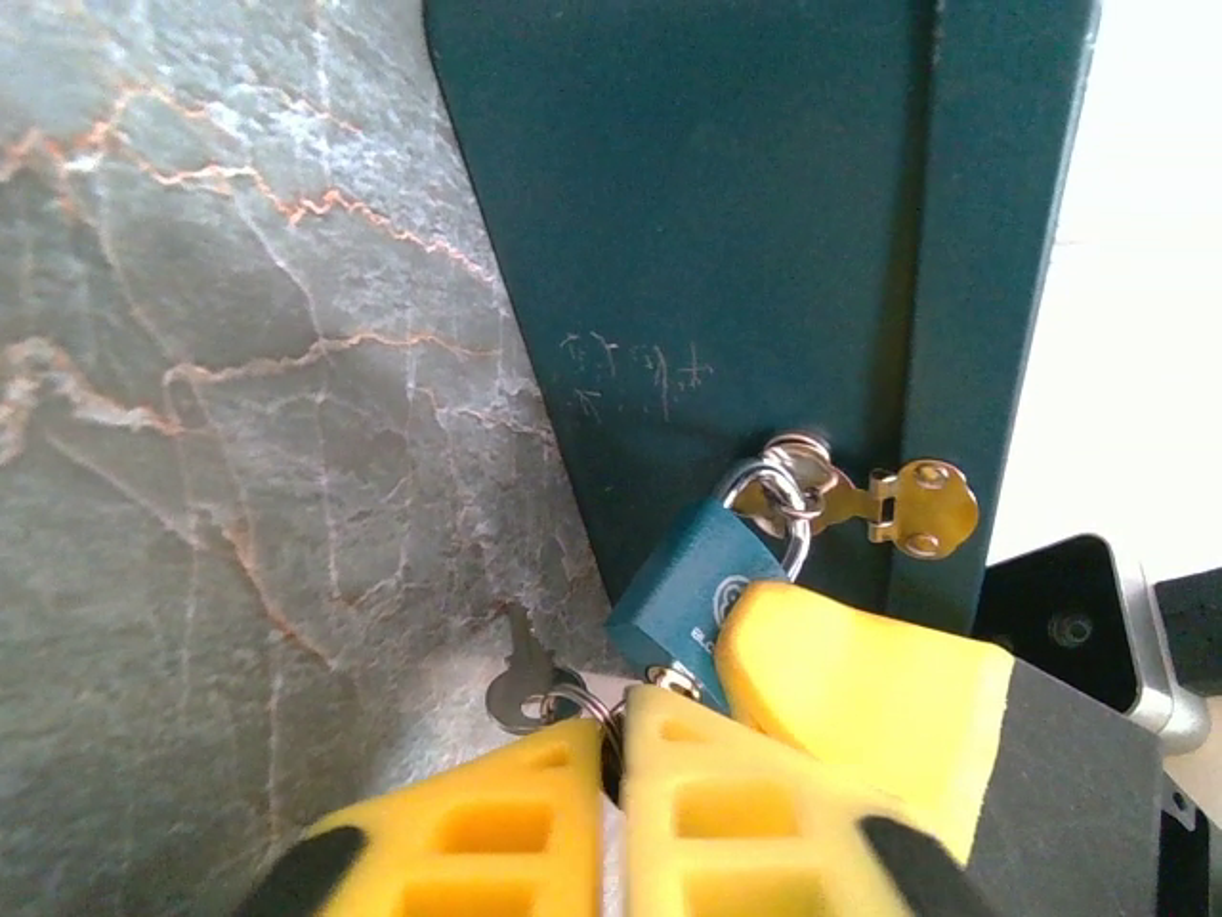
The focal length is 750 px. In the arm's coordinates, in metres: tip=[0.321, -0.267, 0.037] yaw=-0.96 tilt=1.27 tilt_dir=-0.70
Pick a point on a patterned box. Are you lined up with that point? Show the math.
Patterned box: at (726, 230)
Spot straight below the gripper: (422, 704)
Error right in the picture ~ 0.016 m
Error up in the picture ~ 0.062 m
Picture right, in the arm's axes = (cos(yaw), sin(yaw)) = (cos(-0.96), sin(-0.96)) = (0.574, -0.819)
Picture up, in the arm's axes = (-sin(yaw), cos(yaw)) = (0.819, 0.574)
Move = error right * picture right + error up * picture up = 0.016 * (0.574, -0.819) + 0.062 * (0.819, 0.574) = (0.060, 0.022) m
New position = tip + move = (0.321, -0.267) + (0.060, 0.022) = (0.381, -0.245) m
Length of the move = sqrt(0.060**2 + 0.022**2) = 0.064 m
Lined up (within 0.02 m)? 0.064 >= 0.02, so no
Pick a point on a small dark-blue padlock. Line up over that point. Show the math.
Small dark-blue padlock: at (697, 579)
Spot straight below the gripper: (422, 704)
Error right in the picture ~ 0.019 m
Error up in the picture ~ 0.015 m
Picture right, in the arm's axes = (cos(yaw), sin(yaw)) = (cos(-0.96), sin(-0.96)) = (0.574, -0.819)
Picture up, in the arm's axes = (-sin(yaw), cos(yaw)) = (0.819, 0.574)
Move = error right * picture right + error up * picture up = 0.019 * (0.574, -0.819) + 0.015 * (0.819, 0.574) = (0.023, -0.007) m
New position = tip + move = (0.321, -0.267) + (0.023, -0.007) = (0.344, -0.274) m
Length of the move = sqrt(0.023**2 + (-0.007)**2) = 0.024 m
Lined up already (within 0.02 m)? 0.024 >= 0.02, so no
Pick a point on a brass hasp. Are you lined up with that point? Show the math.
Brass hasp: at (915, 505)
Spot straight below the gripper: (422, 704)
Error right in the picture ~ 0.037 m
Error up in the picture ~ 0.023 m
Picture right, in the arm's axes = (cos(yaw), sin(yaw)) = (cos(-0.96), sin(-0.96)) = (0.574, -0.819)
Picture up, in the arm's axes = (-sin(yaw), cos(yaw)) = (0.819, 0.574)
Move = error right * picture right + error up * picture up = 0.037 * (0.574, -0.819) + 0.023 * (0.819, 0.574) = (0.040, -0.017) m
New position = tip + move = (0.321, -0.267) + (0.040, -0.017) = (0.361, -0.284) m
Length of the move = sqrt(0.040**2 + (-0.017)**2) = 0.043 m
Lined up (within 0.02 m)? 0.043 >= 0.02, so no
